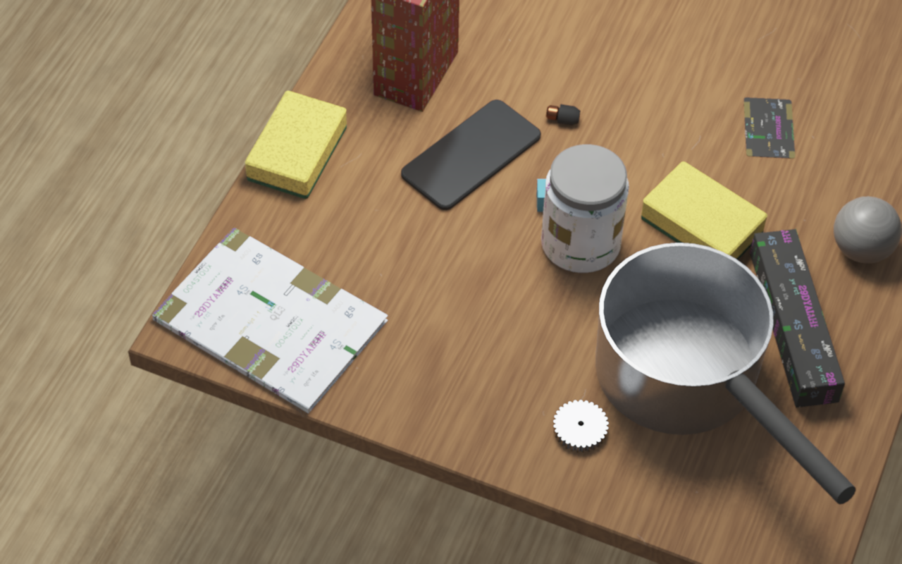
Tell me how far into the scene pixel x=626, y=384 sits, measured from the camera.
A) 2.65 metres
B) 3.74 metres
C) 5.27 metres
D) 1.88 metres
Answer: D)
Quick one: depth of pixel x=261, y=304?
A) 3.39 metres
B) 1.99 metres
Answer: B)
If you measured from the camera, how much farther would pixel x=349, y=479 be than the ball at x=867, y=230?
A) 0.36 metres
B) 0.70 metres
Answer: B)
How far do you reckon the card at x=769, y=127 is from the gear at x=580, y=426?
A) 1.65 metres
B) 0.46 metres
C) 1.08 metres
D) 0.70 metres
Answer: B)
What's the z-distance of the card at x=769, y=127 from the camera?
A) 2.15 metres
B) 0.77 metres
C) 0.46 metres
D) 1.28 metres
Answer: A)
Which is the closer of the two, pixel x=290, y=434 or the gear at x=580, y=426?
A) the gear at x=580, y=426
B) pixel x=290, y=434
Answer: A)
